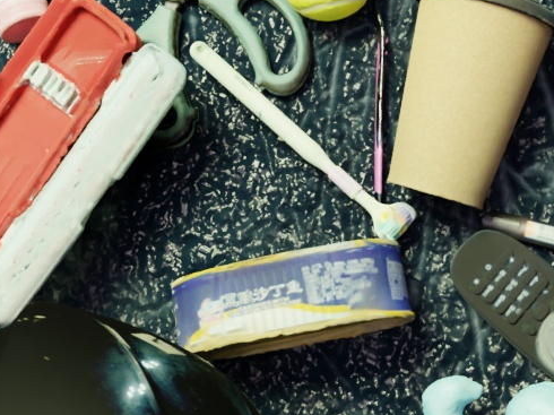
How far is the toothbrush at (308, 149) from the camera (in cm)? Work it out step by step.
Opposite edges: (201, 40), (403, 234)
Physical span parallel to the image plane ≈ 18.2 cm
Apparent span = √((403 − 201)² + (234 − 40)²) = 280 px
Focal length ≈ 1040 px
Distance = focal length × physical span / apparent span = 1040 × 18.2 / 280 = 67.6 cm
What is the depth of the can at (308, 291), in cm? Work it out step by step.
Opposite edges: (175, 318), (405, 277)
Physical span parallel to the image plane ≈ 14.4 cm
Apparent span = √((405 − 175)² + (318 − 277)²) = 234 px
Distance = focal length × physical span / apparent span = 1040 × 14.4 / 234 = 64.0 cm
